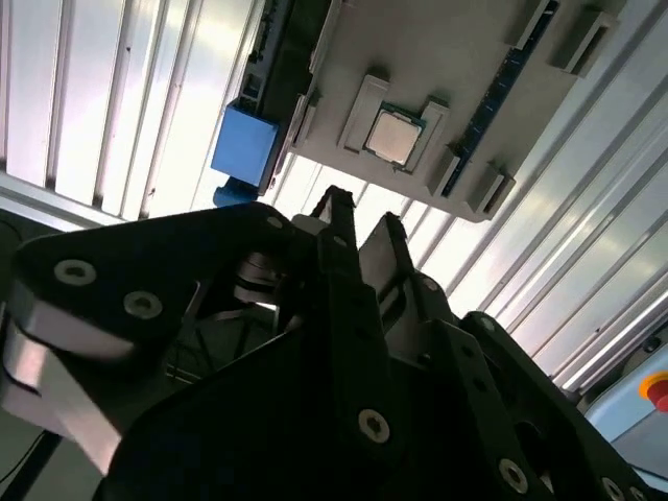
Q1. In terms of distance from the camera, does the spot at pixel [516, 201] exceed the spot at pixel [524, 330]?
A1. no

Q2. Length of the straight line joining the spot at pixel [579, 74] and the spot at pixel [524, 330]?
A2. About 24.3 cm.

Q3. Nearer to camera: the spot at pixel [389, 221], or the spot at pixel [458, 251]?
A3. Closer: the spot at pixel [389, 221]

Q4. What's the camera's distance to the spot at pixel [579, 74]?
A4. Maybe 26.1 cm.

Q5. From the camera, how far is the spot at pixel [634, 116]?
A5. Roughly 30.2 cm.

Q6. Depth estimate for the spot at pixel [472, 326], please.
A6. About 11.6 cm.

